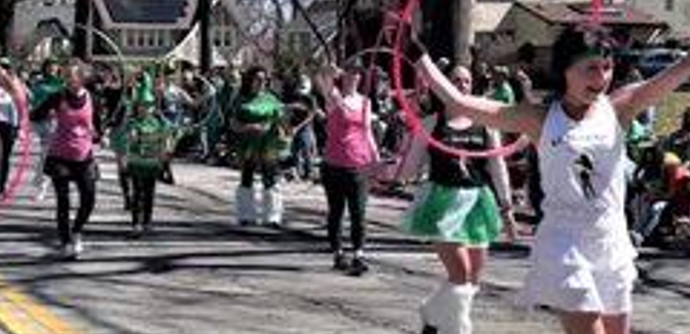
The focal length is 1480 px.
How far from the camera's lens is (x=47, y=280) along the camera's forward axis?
11.1 metres

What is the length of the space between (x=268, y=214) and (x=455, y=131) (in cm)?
722

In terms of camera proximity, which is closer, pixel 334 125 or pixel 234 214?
pixel 334 125

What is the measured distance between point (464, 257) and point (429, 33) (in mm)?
9182

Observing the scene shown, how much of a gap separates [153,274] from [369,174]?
205cm

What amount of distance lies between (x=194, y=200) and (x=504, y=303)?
29.1 ft

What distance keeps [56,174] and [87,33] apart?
24.8 metres

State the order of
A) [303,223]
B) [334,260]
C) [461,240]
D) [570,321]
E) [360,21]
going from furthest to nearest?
1. [360,21]
2. [303,223]
3. [334,260]
4. [461,240]
5. [570,321]

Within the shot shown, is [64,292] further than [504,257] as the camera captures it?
No

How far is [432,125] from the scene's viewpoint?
9411 millimetres

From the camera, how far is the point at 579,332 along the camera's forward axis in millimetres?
5836

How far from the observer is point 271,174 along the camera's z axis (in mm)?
15935

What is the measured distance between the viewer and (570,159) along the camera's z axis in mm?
5934

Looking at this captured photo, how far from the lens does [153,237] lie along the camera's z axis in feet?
47.6

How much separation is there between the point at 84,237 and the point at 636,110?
349 inches

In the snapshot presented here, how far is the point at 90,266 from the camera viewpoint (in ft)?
39.6

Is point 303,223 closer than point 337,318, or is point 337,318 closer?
point 337,318

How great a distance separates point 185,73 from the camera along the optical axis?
32.2 meters

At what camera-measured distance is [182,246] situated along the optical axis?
13.9m

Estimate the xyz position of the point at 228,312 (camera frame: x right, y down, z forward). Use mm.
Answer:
(-785, 978, 9920)

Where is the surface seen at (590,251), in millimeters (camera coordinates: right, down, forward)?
(962, 333, 5870)

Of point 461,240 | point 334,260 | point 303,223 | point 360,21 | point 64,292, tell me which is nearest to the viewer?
point 461,240

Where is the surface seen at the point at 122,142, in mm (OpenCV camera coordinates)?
(-2356, -258, 15507)
